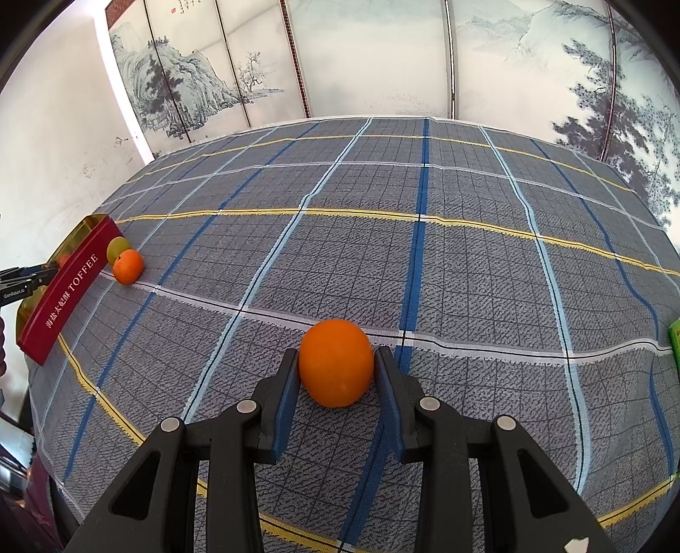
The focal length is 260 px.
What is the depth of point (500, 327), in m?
0.131
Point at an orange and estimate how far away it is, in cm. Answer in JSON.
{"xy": [335, 362], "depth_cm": 10.6}
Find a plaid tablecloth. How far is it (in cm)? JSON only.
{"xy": [467, 255], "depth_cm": 16.9}
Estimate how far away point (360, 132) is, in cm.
36.8
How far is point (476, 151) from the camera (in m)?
0.287
